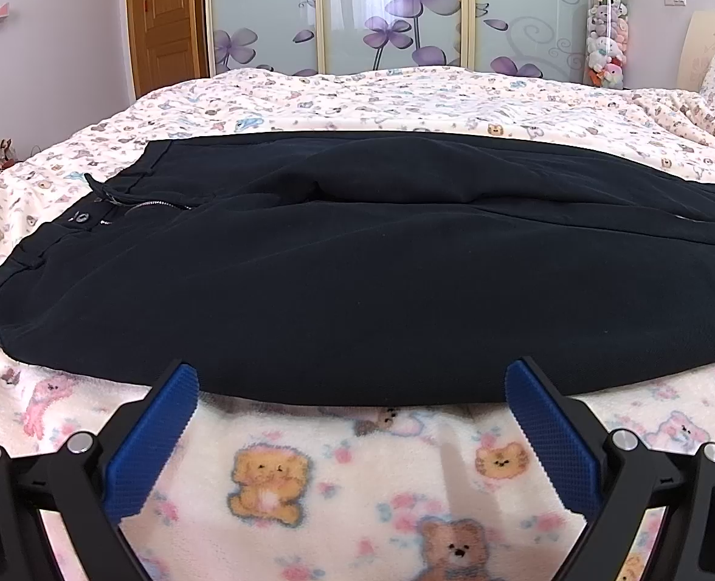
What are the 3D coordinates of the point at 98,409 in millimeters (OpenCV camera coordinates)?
(-112, 55, 128)

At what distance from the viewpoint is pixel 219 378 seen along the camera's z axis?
0.147 meters

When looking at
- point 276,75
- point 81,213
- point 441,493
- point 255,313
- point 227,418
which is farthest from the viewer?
point 276,75

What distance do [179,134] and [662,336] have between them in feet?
2.160

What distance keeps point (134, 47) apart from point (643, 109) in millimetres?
3446

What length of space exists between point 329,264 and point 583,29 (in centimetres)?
242.3

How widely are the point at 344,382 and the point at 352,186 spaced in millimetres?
186

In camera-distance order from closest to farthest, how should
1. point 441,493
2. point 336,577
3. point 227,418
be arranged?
1. point 336,577
2. point 441,493
3. point 227,418

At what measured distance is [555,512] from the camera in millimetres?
100

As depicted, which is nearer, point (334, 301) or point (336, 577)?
point (336, 577)

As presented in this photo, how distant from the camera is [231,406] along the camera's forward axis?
0.140 m

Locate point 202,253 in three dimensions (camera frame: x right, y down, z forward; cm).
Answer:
(-9.7, -2.2, 21.8)

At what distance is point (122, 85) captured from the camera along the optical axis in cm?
235.3

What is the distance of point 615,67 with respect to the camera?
1371 millimetres

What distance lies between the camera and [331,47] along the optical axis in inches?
71.65

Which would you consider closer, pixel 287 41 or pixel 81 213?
pixel 81 213

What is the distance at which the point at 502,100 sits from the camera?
2.677ft

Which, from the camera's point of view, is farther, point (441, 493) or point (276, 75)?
point (276, 75)

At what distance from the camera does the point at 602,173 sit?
35.5 cm

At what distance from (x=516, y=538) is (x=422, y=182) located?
266 mm

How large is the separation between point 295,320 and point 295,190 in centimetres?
14.7

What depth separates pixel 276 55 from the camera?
1.877 m

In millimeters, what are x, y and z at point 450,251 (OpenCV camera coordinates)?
(55, -22, 216)
